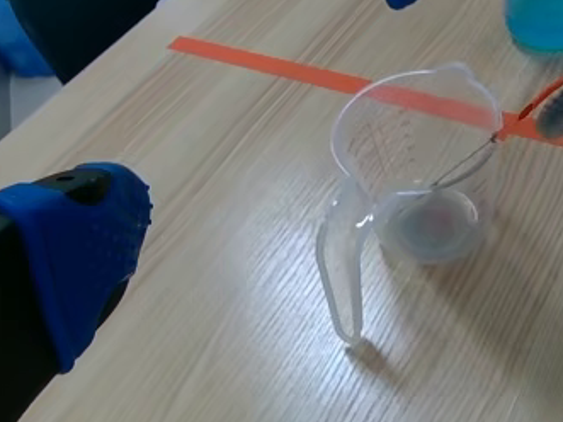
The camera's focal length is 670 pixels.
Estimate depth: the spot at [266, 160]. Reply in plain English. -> From where the picture was taken, the spot at [266, 160] is about 501 millimetres away.
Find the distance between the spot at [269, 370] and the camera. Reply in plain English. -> The range from the camera to the spot at [269, 370] is 389 millimetres.
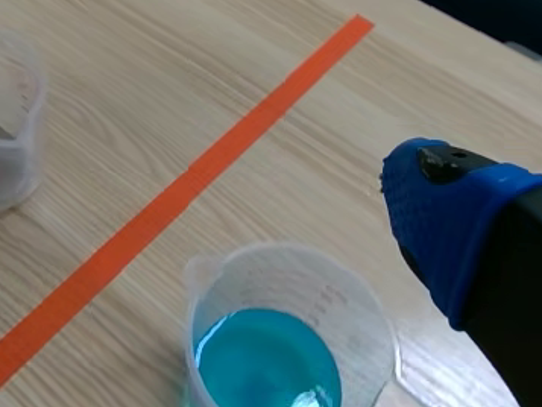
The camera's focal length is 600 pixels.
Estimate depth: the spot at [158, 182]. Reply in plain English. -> From where the picture was taken, the spot at [158, 182] is about 397 millimetres away.
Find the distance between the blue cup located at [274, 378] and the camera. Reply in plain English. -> The range from the camera to the blue cup located at [274, 378] is 311 millimetres.
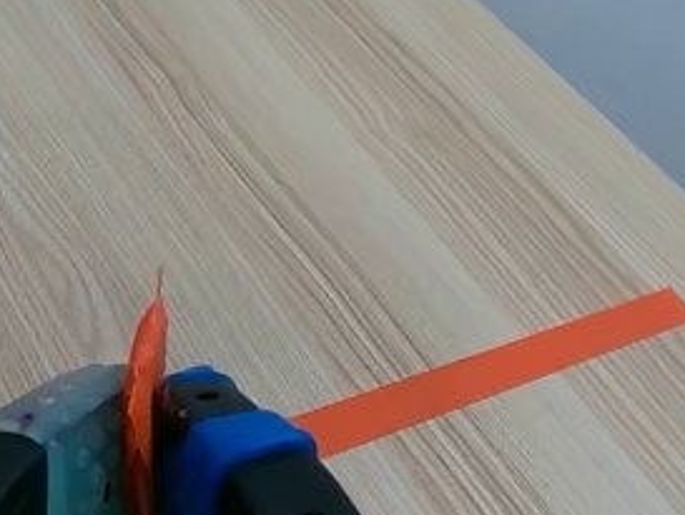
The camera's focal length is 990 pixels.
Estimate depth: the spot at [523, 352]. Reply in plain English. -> From where the picture was taken, the spot at [523, 352] is about 410 millimetres away.
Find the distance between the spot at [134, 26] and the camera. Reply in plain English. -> The range from the camera to the spot at [134, 26] is 507 millimetres.
